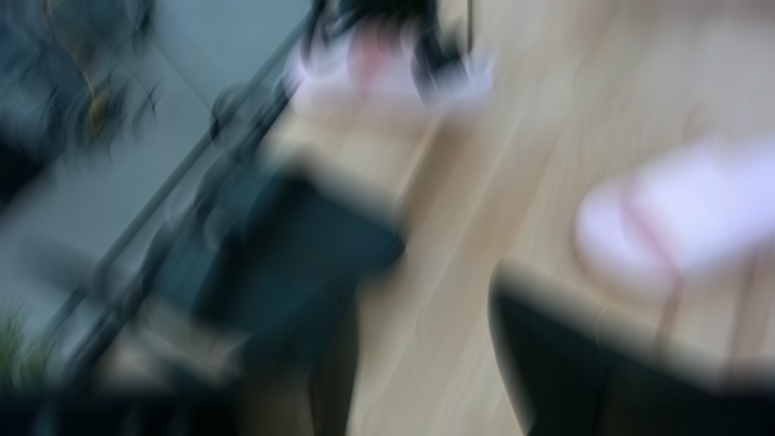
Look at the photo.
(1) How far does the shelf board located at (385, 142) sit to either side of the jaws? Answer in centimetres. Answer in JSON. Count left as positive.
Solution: {"left_cm": 1.7}
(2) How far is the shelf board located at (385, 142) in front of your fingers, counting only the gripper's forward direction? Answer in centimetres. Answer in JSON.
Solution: {"result_cm": 34.8}
